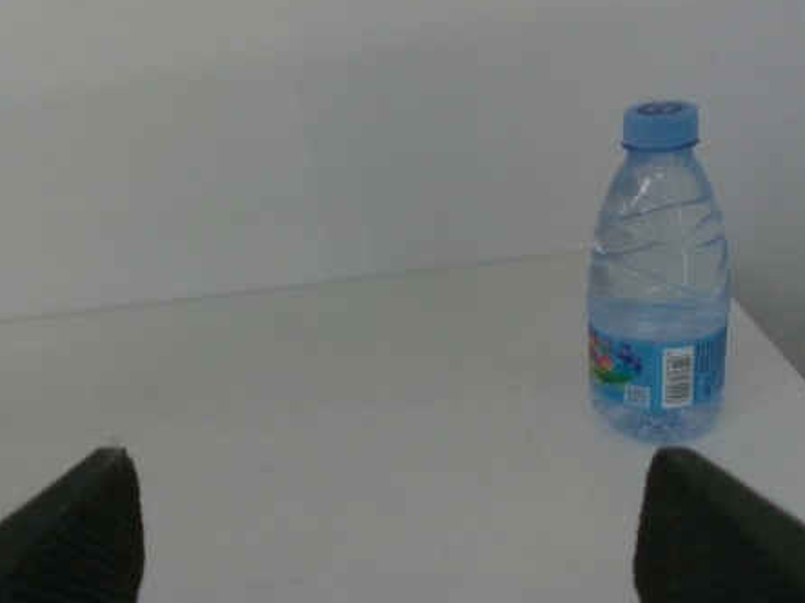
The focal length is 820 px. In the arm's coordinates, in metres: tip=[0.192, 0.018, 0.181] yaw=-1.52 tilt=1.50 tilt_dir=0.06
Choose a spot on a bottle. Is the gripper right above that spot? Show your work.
Bottle: at (660, 280)
Where the gripper would land: below the picture
Gap right in the picture: about 0.126 m
Gap up in the picture: about 0.253 m
Picture right, in the arm's axes = (cos(yaw), sin(yaw)) = (cos(-1.52), sin(-1.52)) = (0.051, -0.999)
Picture up, in the arm's axes = (-sin(yaw), cos(yaw)) = (0.999, 0.051)
Move = gap right * picture right + gap up * picture up = 0.126 * (0.051, -0.999) + 0.253 * (0.999, 0.051) = (0.259, -0.113) m
New position = tip + move = (0.192, 0.018) + (0.259, -0.113) = (0.451, -0.095) m
Length of the move = sqrt(0.259^2 + (-0.113)^2) = 0.283 m
Lined up (within 0.02 m)? 0.283 >= 0.02, so no
